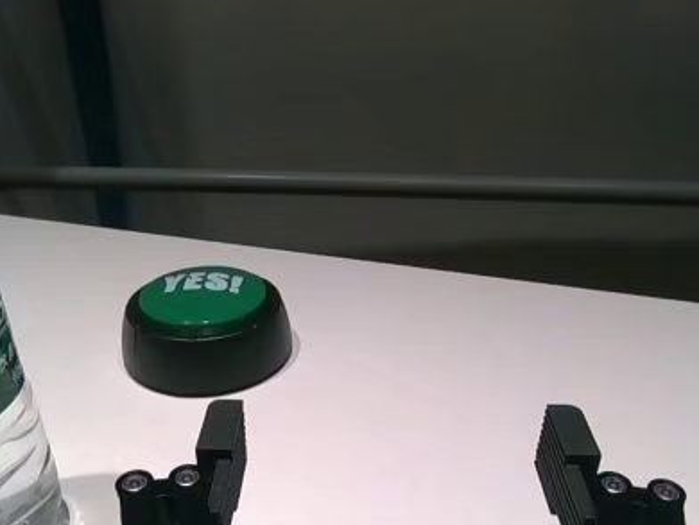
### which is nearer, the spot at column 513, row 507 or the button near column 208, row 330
the spot at column 513, row 507

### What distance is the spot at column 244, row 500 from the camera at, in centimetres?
roughly 27.4 centimetres

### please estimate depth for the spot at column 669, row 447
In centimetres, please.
roughly 30.2 centimetres

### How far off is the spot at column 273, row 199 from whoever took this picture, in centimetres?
roughly 96.5 centimetres

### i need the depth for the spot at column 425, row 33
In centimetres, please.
roughly 83.0 centimetres

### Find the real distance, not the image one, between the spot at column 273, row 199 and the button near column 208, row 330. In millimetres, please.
roughly 643 millimetres

